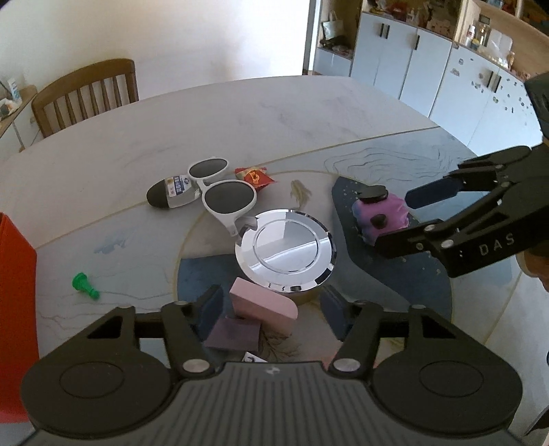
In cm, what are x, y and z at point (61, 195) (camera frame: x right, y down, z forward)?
(-26.3, -4.1, 24.0)

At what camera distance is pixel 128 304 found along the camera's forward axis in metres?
0.170

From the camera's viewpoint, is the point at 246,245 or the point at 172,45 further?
the point at 172,45

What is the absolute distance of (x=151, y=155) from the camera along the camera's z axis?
0.950 feet

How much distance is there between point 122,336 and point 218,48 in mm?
1193

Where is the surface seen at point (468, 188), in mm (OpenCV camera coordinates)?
(162, -33, 165)

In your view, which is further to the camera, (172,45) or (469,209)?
(172,45)

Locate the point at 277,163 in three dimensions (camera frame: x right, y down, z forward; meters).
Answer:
(0.007, -0.074, 0.288)

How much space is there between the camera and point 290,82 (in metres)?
0.480

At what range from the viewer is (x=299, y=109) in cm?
38.8

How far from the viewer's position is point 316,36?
7.625 feet

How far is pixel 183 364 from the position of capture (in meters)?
0.058

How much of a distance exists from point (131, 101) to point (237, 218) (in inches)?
36.97

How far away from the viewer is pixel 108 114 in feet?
1.223

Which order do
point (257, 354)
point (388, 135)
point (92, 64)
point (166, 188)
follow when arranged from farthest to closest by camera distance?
1. point (92, 64)
2. point (388, 135)
3. point (166, 188)
4. point (257, 354)

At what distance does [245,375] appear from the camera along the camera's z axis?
55 millimetres

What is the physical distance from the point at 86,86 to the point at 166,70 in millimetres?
353

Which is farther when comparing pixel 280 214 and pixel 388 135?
pixel 388 135

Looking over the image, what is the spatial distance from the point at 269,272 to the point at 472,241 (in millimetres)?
125

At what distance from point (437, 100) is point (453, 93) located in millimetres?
170

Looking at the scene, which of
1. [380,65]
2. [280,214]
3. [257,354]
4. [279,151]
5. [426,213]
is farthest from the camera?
[380,65]

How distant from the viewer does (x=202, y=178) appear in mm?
224

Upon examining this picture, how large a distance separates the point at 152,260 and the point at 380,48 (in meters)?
2.517
